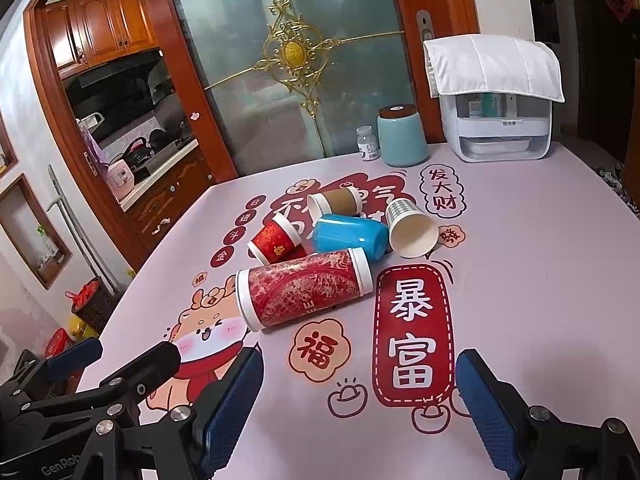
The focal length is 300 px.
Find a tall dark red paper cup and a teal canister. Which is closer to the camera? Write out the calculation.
Tall dark red paper cup: at (283, 291), depth ≈ 36.0 cm
Teal canister: at (400, 129), depth ≈ 60.6 cm
Depths: 36.0 < 60.6
Answer: tall dark red paper cup
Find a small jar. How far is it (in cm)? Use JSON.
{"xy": [366, 137], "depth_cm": 70.1}
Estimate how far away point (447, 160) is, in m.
0.663
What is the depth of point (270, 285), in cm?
36.0
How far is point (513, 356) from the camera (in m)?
0.302
